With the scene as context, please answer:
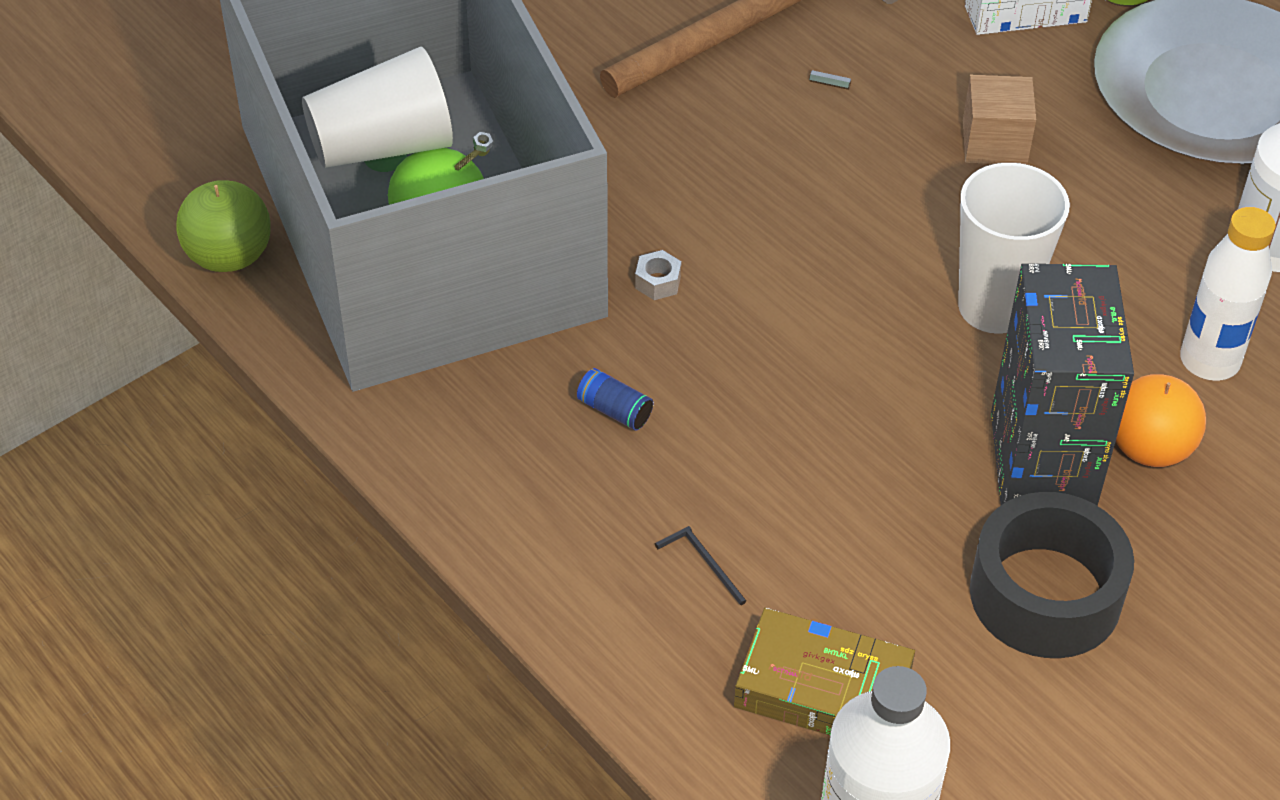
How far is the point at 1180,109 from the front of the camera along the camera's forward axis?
71.10 inches

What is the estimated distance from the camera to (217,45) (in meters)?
1.853

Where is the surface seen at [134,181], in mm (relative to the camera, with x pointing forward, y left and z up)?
(1750, 400, 173)

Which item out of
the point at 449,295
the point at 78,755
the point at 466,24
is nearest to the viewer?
the point at 449,295

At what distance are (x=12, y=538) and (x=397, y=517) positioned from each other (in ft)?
3.408

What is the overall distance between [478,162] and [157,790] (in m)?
0.834

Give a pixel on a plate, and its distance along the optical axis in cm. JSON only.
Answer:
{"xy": [1195, 75], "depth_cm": 183.2}

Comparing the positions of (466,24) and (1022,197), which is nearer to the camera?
(1022,197)

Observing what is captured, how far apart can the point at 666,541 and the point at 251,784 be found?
87.9cm

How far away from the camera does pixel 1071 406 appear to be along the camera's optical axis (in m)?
1.448

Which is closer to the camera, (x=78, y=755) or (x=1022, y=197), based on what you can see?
(x=1022, y=197)

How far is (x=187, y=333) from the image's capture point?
2.595m

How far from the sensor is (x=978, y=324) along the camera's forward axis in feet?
5.421

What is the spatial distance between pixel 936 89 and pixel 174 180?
0.623 m

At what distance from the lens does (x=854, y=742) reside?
126.5 centimetres

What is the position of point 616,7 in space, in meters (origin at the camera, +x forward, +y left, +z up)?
(1.888, 0.020, 0.335)

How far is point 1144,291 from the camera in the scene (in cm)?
168.3

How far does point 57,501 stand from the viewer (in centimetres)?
246.9
